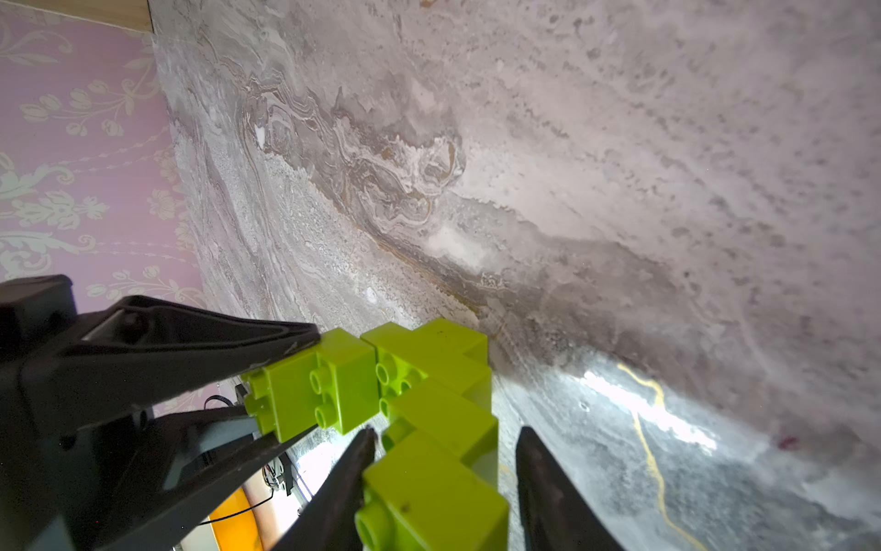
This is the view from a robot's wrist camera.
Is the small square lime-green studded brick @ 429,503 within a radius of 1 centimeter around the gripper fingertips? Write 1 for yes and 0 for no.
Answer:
0
